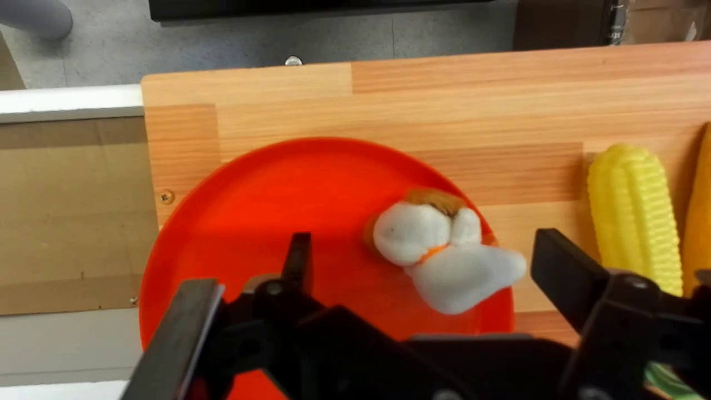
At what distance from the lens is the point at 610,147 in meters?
0.197

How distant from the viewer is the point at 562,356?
8.6 cm

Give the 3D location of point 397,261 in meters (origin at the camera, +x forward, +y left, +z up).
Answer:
(0.195, -0.019, -0.029)

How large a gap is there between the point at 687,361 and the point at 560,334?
13.3cm

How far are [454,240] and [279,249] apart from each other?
3.63 inches

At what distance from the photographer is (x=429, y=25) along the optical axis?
0.812m

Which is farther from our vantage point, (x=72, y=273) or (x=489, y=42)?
(x=489, y=42)

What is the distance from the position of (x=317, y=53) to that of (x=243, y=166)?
678mm

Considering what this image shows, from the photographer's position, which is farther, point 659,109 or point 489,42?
point 489,42

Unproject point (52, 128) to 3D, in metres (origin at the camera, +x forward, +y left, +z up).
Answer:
(0.303, 0.226, 0.054)

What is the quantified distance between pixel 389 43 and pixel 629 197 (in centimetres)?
70.8

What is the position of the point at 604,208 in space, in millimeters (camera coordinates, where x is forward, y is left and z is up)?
(193, -117, -3)

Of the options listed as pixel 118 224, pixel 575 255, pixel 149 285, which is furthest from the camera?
pixel 118 224

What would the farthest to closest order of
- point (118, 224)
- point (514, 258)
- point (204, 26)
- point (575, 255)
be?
point (204, 26) > point (118, 224) > point (514, 258) > point (575, 255)

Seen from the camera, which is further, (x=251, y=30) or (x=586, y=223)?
(x=251, y=30)

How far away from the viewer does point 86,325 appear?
0.308 m

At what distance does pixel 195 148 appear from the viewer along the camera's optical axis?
0.716ft

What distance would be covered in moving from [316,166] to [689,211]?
0.617 ft

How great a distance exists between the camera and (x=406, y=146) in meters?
0.216

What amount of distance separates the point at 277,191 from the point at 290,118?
3.9 cm

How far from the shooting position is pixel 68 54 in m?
0.809

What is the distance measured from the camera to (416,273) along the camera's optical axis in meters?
0.191

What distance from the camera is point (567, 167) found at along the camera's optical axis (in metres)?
0.217
